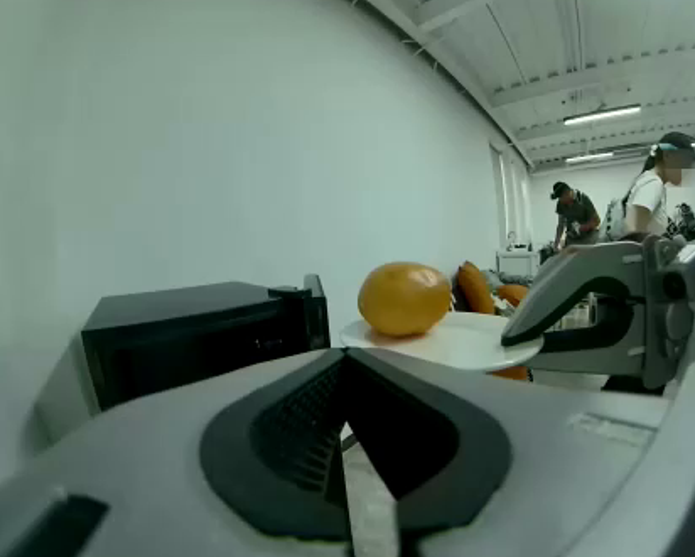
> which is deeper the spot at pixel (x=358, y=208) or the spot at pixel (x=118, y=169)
The spot at pixel (x=358, y=208).
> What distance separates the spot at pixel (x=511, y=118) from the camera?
3.03 m.
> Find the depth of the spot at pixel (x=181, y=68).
0.59 m.
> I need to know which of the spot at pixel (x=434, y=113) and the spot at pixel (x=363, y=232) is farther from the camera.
The spot at pixel (x=434, y=113).
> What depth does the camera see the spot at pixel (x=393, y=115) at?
1.40 m.
